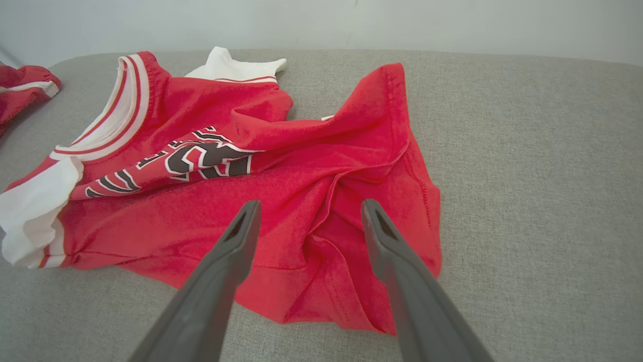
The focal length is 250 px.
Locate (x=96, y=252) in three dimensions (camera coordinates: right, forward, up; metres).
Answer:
(-0.186, 0.200, -0.059)

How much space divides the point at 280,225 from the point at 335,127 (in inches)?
3.40

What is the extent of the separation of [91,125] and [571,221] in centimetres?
45.3

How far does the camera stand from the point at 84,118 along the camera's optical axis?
0.31 m

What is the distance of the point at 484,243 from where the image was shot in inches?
7.28

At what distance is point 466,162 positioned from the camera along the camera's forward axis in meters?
0.22

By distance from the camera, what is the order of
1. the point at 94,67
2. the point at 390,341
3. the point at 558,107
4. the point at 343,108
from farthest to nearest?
the point at 94,67
the point at 558,107
the point at 343,108
the point at 390,341

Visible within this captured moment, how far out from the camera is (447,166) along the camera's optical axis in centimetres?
21.9

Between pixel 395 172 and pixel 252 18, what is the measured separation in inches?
17.48

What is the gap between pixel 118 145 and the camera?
25.6cm

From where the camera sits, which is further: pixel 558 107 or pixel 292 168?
pixel 558 107

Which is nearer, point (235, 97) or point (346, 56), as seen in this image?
point (235, 97)

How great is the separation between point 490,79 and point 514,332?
0.25 meters

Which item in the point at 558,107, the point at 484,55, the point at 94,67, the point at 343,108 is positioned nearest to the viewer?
the point at 343,108

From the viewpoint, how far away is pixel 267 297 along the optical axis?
0.17m

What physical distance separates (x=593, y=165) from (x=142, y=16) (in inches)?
29.97

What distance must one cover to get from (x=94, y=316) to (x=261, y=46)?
1.655ft

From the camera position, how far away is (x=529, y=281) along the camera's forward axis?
0.562 ft

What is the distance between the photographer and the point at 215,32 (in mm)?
507

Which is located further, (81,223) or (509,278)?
(81,223)

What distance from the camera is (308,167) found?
19.8 cm

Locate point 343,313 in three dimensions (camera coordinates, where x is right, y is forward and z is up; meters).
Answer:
(0.013, 0.158, -0.084)

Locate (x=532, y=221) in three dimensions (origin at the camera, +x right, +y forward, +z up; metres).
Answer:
(0.162, 0.190, -0.031)
